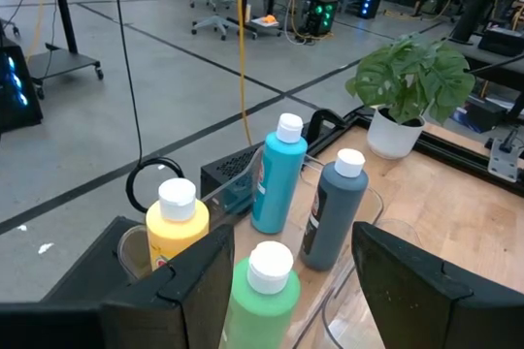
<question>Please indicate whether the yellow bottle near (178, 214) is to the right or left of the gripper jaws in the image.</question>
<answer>Left</answer>
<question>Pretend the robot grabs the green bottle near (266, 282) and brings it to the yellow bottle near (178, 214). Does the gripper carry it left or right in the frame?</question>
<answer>Left</answer>
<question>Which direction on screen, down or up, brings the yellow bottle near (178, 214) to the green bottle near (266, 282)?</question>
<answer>Down</answer>
